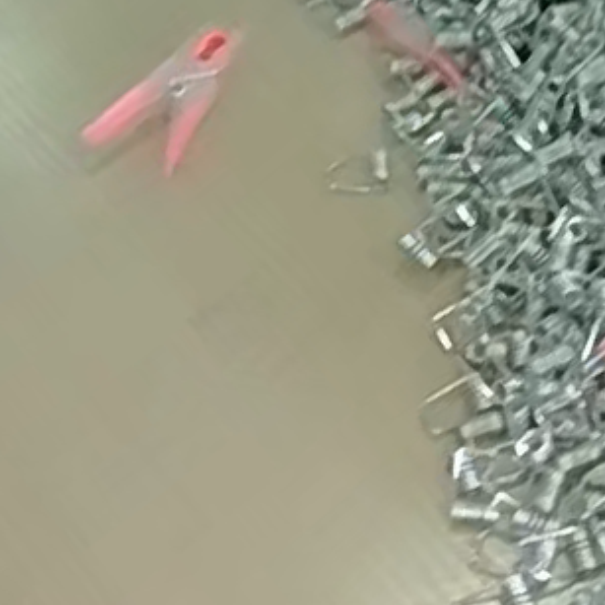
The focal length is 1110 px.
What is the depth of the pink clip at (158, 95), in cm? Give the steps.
Endpoints: (95, 149), (231, 31)
Real size ≈ 6.9 cm
Size in the image = √((231 - 95)² + (149 - 31)²) = 180 px
Distance from the camera = focal length · real size / size in the image = 1110 · 6.9 / 180 = 42.5 cm
